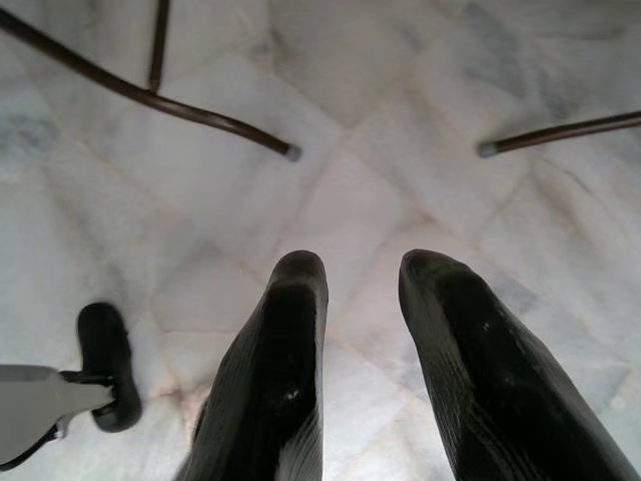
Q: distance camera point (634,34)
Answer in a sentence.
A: Relative to the camera, point (634,34) sits at a depth of 85.7 centimetres.
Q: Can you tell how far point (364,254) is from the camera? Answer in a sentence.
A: Relative to the camera, point (364,254) sits at a depth of 65.8 centimetres.
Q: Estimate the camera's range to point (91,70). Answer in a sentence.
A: The z-distance from the camera to point (91,70) is 48.5 centimetres.
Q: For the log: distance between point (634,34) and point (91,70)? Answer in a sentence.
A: The distance from point (634,34) to point (91,70) is 104.3 centimetres.
